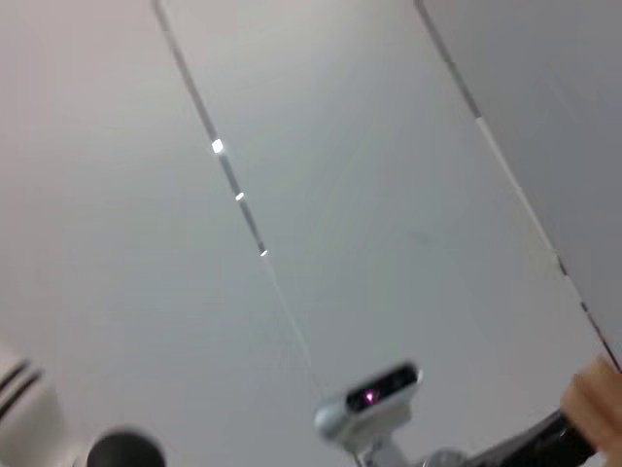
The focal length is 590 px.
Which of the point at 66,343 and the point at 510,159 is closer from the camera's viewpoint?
the point at 66,343

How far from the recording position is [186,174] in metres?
0.924

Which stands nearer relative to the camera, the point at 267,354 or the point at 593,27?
the point at 593,27

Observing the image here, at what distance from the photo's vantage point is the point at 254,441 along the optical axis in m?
0.839

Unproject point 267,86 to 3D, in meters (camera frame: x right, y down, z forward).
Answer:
(-0.082, -0.244, 0.966)

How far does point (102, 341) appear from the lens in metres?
0.860

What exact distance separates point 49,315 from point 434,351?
568 millimetres

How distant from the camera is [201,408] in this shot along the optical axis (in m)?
0.846

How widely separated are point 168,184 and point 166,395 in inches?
12.49

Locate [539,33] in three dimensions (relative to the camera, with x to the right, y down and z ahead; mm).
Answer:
(302, -273, 807)

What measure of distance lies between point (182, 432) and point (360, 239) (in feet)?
1.254

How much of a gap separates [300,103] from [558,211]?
0.435 meters

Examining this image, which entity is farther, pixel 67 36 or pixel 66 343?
pixel 67 36

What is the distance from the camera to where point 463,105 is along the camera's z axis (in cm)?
97.7

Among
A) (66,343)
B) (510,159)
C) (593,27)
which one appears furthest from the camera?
(510,159)

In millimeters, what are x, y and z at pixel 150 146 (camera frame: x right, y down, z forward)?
(-264, -139, 931)

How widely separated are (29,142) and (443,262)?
667 millimetres

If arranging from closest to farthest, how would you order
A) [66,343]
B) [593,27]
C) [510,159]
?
[593,27] → [66,343] → [510,159]

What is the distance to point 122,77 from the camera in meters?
0.954

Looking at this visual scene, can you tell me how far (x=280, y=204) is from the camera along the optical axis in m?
0.922

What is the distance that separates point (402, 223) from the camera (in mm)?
925

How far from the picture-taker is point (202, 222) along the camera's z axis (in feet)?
2.983

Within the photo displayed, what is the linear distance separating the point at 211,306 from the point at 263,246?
12.0 centimetres
